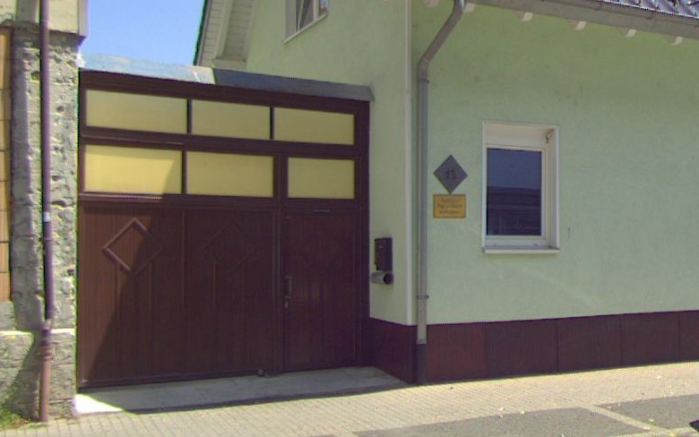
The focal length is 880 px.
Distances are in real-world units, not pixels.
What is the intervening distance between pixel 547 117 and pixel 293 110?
290 centimetres

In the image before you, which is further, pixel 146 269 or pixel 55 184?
pixel 146 269

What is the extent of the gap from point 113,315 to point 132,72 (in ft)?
7.76

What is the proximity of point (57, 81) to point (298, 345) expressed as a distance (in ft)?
12.0

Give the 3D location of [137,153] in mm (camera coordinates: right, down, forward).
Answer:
(-2084, -628, 9583)

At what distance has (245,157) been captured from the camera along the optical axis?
10023mm

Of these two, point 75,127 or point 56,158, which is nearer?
point 56,158

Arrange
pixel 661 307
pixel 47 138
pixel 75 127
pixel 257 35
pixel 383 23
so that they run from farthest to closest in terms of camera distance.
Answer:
pixel 257 35
pixel 661 307
pixel 383 23
pixel 75 127
pixel 47 138

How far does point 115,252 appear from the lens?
31.2 ft

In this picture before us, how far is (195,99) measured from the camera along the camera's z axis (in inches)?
388

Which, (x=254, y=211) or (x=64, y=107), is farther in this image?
(x=254, y=211)

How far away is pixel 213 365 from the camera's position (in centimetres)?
981

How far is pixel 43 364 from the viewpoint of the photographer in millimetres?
8286

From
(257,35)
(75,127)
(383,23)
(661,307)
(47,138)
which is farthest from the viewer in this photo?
(257,35)

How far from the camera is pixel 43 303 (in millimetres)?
8293

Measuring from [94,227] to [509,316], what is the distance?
442cm

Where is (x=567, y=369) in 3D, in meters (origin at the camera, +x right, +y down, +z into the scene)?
(2.46, 1.65, 9.75)

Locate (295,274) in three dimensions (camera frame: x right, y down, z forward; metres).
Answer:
(-0.57, 0.61, 10.23)

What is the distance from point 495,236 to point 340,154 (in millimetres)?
2019

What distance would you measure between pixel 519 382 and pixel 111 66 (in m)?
5.11

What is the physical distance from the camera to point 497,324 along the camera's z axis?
9.93m

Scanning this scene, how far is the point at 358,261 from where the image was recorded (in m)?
10.4

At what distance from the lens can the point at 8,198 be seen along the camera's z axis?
8.26 m
